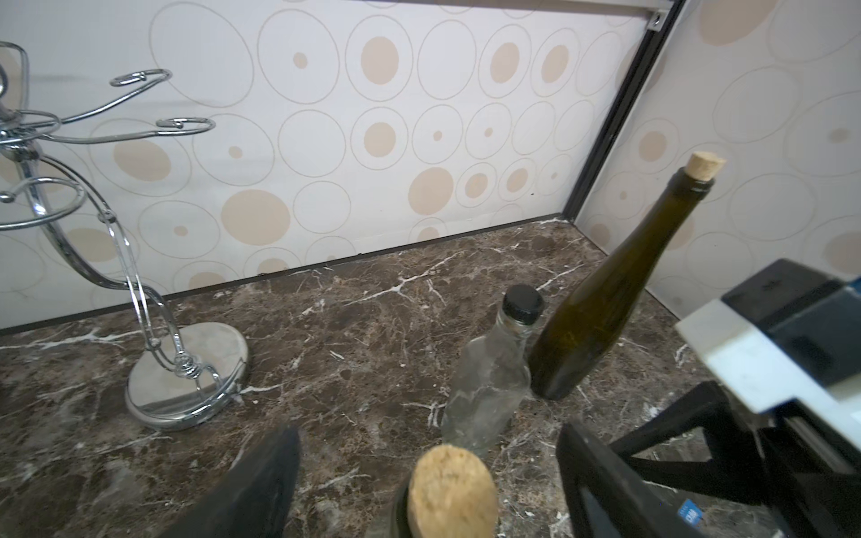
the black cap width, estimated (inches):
1
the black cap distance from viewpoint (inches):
8
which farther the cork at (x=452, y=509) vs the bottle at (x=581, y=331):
bottle
